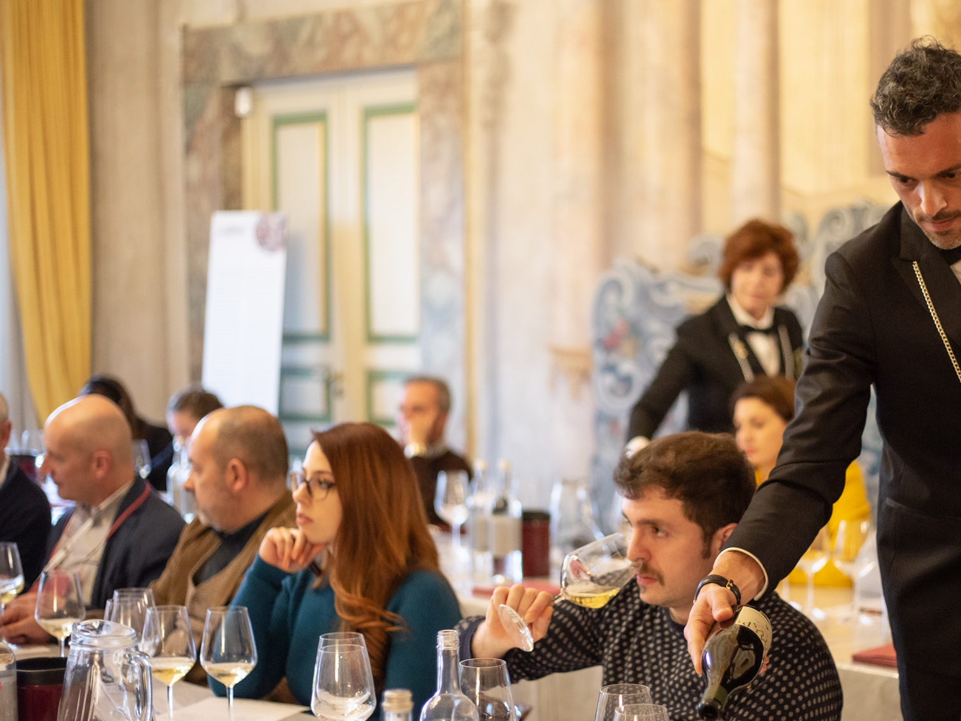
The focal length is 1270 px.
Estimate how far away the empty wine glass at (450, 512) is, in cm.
419.9
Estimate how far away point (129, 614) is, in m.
2.242
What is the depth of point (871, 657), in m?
2.744
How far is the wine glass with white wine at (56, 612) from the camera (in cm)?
256.6
